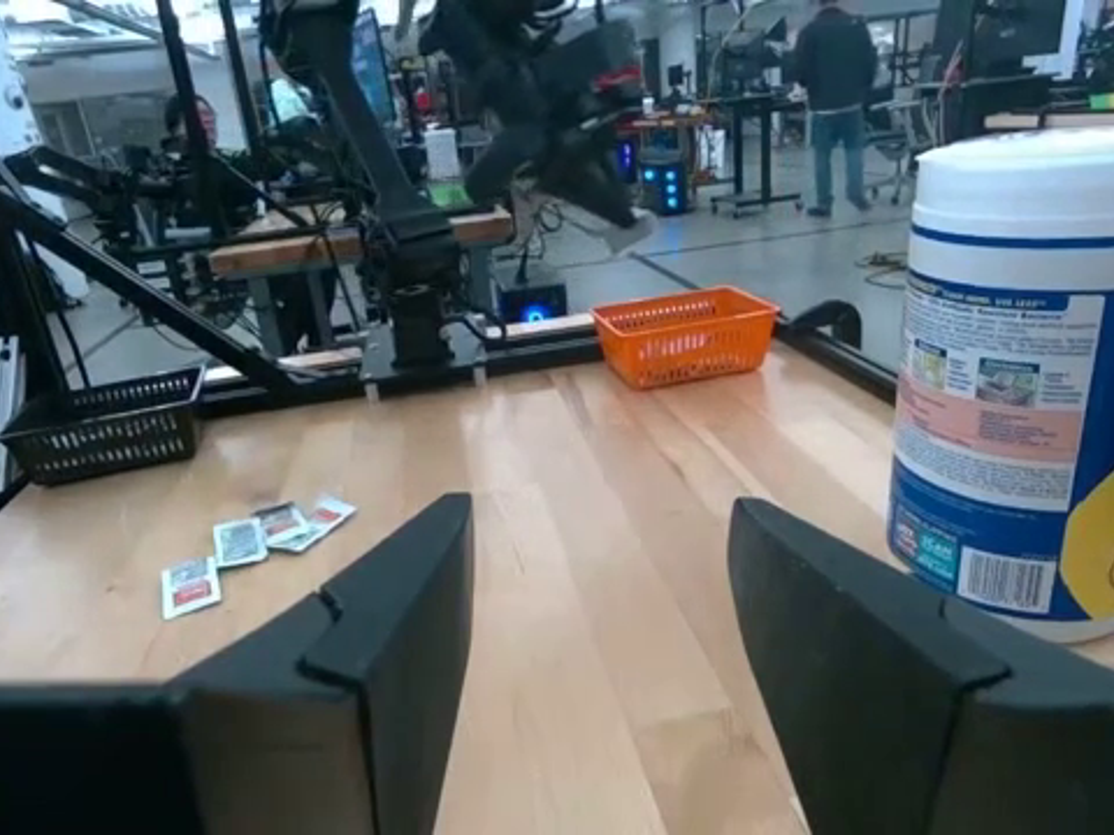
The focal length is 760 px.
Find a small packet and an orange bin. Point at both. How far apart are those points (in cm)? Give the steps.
Small packet: pixel (191, 581), depth ≈ 45.6 cm
Orange bin: pixel (681, 337), depth ≈ 66.4 cm
Gap across the image ≈ 37.8 cm
Depth gap = 66.4 − 45.6 = 20.8 cm
Distance = √(gap across the image² + depth gap²) = √(37.8² + 20.8²) = 43.1 cm
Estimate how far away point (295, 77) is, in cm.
74.3
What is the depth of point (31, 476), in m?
0.608
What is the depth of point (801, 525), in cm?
9.3
